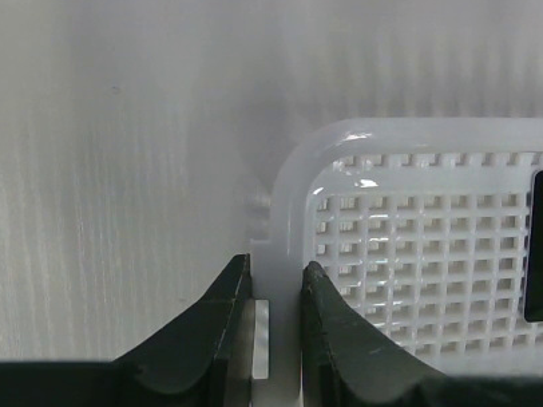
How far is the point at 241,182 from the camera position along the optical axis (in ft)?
0.521

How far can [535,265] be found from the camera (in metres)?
0.183

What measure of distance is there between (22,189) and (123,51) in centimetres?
4.8

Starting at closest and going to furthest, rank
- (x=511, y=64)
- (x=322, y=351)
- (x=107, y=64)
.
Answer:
(x=322, y=351), (x=107, y=64), (x=511, y=64)

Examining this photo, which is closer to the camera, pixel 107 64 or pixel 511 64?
pixel 107 64

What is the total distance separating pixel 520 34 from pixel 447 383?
0.554 feet

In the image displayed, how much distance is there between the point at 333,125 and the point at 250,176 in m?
0.029

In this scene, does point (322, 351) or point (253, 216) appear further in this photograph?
point (253, 216)

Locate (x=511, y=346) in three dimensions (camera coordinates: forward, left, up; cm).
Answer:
(18.7, -8.7, -5.2)

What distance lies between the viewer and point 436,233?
172 mm

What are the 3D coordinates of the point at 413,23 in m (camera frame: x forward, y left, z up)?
(0.162, -0.044, 0.056)

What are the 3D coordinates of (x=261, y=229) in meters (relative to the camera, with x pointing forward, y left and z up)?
(0.162, 0.003, -0.008)

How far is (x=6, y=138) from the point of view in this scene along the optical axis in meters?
0.143

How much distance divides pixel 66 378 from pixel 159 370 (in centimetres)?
4.1

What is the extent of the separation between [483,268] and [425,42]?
0.078 m

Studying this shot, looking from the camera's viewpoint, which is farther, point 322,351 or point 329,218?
point 329,218

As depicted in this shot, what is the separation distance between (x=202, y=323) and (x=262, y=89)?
0.082 m

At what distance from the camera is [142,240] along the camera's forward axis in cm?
15.5

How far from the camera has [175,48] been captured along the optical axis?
0.148 meters

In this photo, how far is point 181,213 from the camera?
15.6 cm

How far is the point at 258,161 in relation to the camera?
0.521 feet

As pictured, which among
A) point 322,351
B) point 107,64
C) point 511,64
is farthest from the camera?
point 511,64

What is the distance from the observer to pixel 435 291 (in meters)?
0.177
